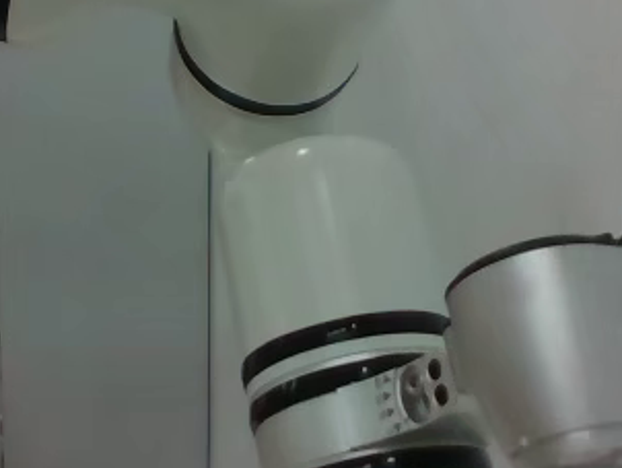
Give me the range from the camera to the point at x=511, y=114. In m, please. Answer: About 1.230m.
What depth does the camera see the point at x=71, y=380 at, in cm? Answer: About 197.5cm.
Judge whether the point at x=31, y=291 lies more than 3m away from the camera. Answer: No.
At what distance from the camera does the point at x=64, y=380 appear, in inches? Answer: About 77.7in.
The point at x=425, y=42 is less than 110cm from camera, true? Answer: No.
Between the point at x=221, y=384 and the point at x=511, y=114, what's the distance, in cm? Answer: About 94.5cm.
